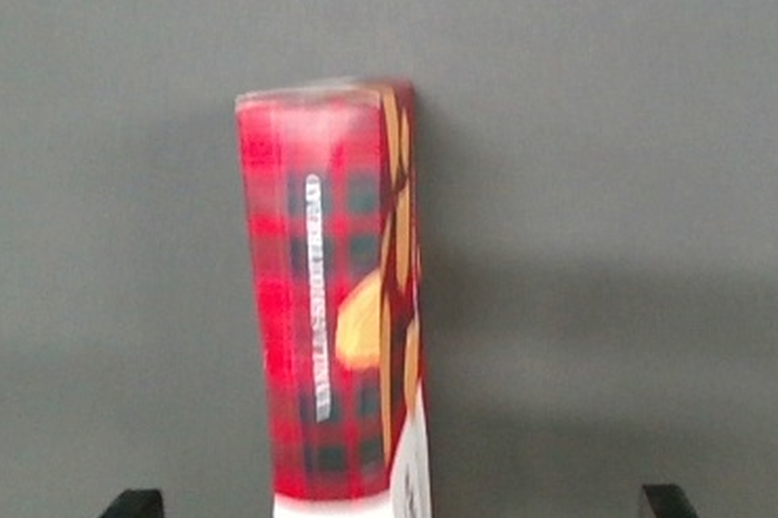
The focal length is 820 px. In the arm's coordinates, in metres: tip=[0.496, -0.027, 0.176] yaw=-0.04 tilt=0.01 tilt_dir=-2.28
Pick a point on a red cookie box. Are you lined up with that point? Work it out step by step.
Red cookie box: pixel (338, 344)
Spot straight below the gripper: (427, 289)
Gap right in the image ≈ -0.022 m
Gap up in the image ≈ 0.008 m (measured parallel to the ground, though from here the point appears below the landing spot)
Image right, in the arm's axes = (cos(yaw), sin(yaw)) = (cos(-0.04), sin(-0.04)) = (0.999, -0.040)
Image up, in the arm's axes = (-sin(yaw), cos(yaw)) = (0.040, 0.999)
Move = gap right · image right + gap up · image up = -0.022 · (0.999, -0.040) + 0.008 · (0.040, 0.999) = (-0.022, 0.009) m
Goal = tip + move = (0.496, -0.027) + (-0.022, 0.009) = (0.474, -0.018) m
Length of the move = √((-0.022)² + 0.009²) = 0.024 m
Lined up (within 0.02 m)? 0.024 ≥ 0.02, so no
